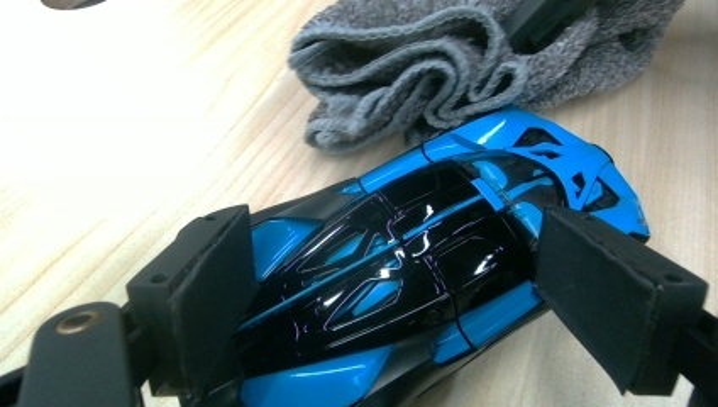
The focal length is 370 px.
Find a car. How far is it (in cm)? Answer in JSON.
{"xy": [395, 268], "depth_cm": 9.9}
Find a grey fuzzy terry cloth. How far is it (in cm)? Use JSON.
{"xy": [407, 65], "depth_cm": 13.5}
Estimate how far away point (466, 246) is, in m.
0.103
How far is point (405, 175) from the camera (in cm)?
11.8
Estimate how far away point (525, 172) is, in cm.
12.3
